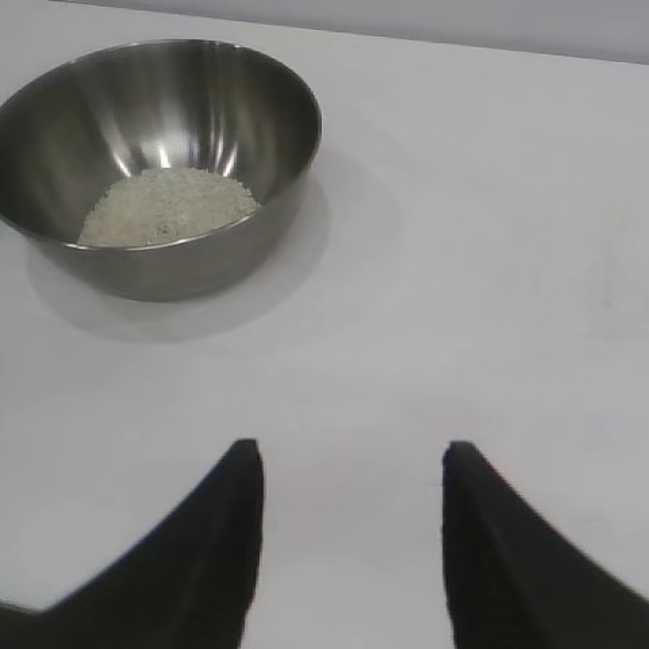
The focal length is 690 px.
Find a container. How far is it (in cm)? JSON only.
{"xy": [150, 162], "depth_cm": 47.3}
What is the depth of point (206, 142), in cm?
47.5
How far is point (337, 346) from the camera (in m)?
0.389
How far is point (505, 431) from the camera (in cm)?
35.2
